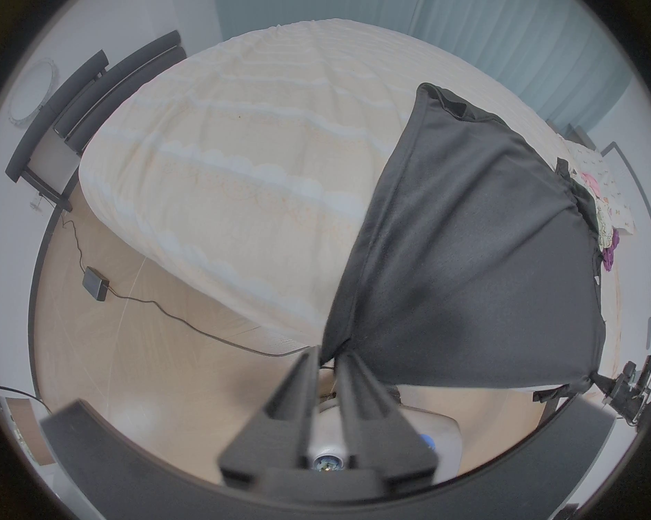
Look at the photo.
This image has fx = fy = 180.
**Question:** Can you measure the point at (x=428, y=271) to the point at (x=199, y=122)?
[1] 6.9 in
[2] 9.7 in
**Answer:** 2

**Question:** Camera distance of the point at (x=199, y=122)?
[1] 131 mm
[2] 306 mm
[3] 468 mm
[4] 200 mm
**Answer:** 1

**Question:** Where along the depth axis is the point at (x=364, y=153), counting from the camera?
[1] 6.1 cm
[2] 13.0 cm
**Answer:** 2

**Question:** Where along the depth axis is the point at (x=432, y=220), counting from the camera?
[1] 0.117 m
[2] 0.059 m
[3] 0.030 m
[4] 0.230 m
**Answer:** 1

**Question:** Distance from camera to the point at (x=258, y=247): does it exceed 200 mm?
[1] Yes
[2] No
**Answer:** 2

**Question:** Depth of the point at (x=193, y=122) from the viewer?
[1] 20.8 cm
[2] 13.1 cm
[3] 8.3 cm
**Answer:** 2

